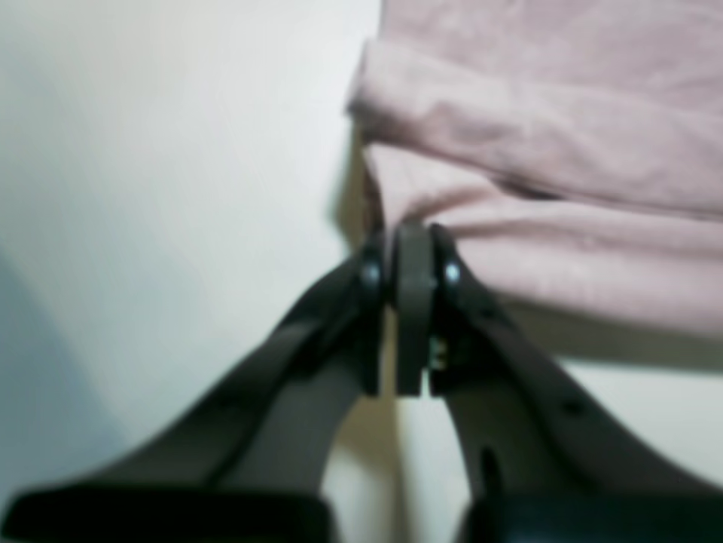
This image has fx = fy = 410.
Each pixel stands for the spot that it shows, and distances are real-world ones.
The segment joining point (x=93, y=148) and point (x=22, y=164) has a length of 25 mm.
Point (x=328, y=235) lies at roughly 147 mm from the camera.
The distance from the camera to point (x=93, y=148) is 153 mm.
